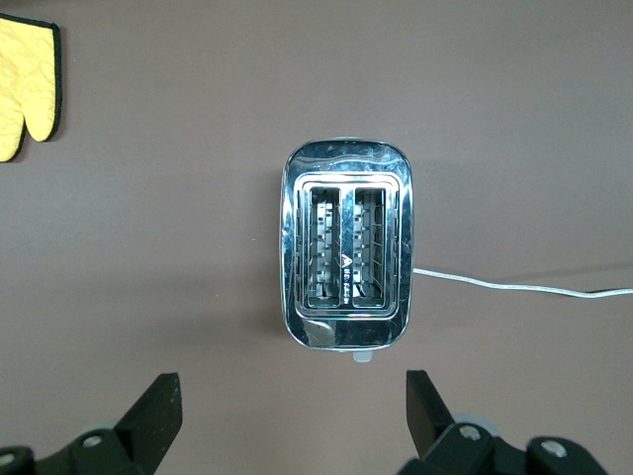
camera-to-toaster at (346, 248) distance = 442 mm.
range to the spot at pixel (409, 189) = 443 mm.
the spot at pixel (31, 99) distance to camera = 597 mm.
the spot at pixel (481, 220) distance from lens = 623 mm.
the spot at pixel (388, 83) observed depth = 609 mm.
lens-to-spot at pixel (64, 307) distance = 630 mm.
